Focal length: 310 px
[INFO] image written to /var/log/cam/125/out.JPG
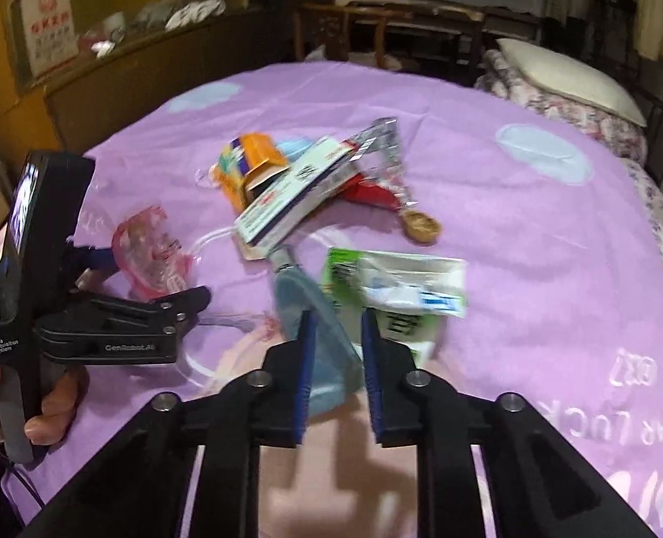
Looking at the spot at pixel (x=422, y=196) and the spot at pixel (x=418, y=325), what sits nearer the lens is the spot at pixel (x=418, y=325).
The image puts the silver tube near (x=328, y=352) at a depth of 145 millimeters.
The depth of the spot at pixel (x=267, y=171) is 223 millimeters.
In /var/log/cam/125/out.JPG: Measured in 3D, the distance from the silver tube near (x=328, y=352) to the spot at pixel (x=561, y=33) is 3217 millimeters.
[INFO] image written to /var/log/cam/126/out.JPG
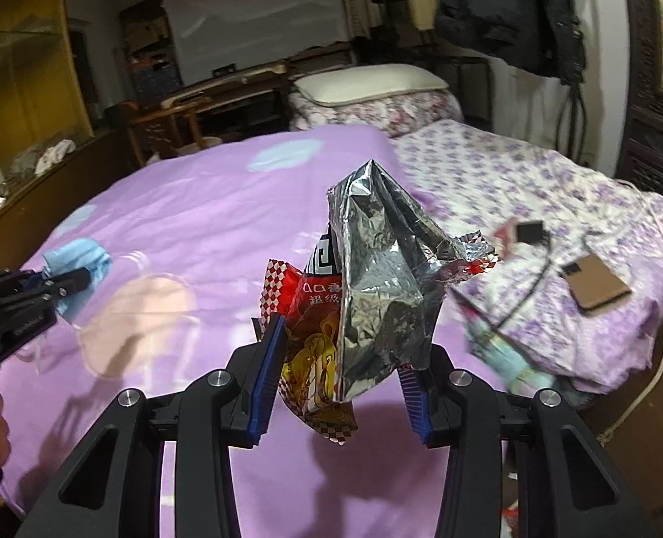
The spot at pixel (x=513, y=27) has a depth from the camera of 502 millimeters.
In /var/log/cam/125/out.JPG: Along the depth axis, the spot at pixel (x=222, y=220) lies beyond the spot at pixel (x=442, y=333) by 73 millimeters.
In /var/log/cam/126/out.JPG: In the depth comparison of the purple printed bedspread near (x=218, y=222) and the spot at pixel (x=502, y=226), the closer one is the purple printed bedspread near (x=218, y=222).
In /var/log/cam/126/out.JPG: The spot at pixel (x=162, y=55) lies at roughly 2486 millimeters from the camera.
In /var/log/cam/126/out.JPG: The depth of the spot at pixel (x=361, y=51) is 2760 millimeters.
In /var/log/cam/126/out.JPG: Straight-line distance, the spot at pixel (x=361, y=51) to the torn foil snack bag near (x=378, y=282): 3596 millimeters.
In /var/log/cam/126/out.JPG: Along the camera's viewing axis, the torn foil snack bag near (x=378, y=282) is 75 millimeters out.
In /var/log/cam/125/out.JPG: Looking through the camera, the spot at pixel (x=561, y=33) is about 1514 millimeters away.
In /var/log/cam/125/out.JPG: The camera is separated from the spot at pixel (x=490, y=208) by 252 millimeters.
